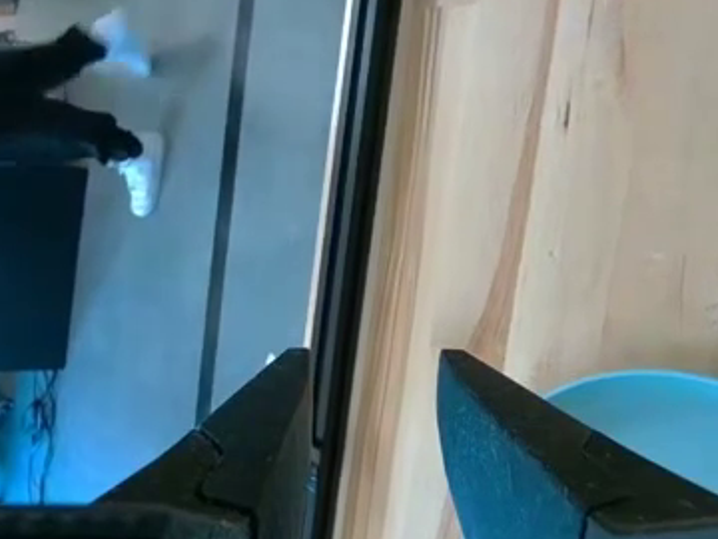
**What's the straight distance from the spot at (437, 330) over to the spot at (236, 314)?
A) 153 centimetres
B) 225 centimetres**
A

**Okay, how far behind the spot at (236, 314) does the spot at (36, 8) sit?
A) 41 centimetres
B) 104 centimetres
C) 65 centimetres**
B

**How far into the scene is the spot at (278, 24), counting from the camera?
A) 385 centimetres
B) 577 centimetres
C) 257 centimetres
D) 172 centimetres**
D

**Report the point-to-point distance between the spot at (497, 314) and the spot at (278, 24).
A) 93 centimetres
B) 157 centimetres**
B

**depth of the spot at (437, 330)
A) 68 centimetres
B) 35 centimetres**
B

